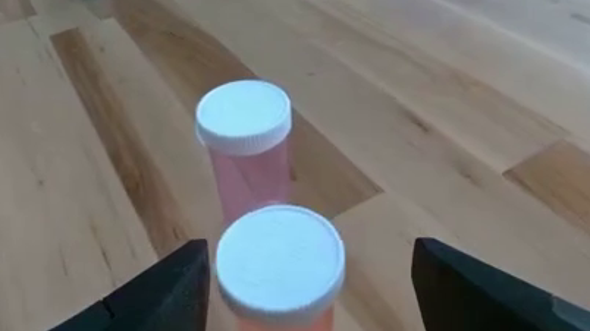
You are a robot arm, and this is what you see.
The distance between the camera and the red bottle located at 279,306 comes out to 8.7 centimeters.
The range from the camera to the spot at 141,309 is 6.9 centimeters.
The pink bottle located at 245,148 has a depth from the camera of 12.6 centimeters.
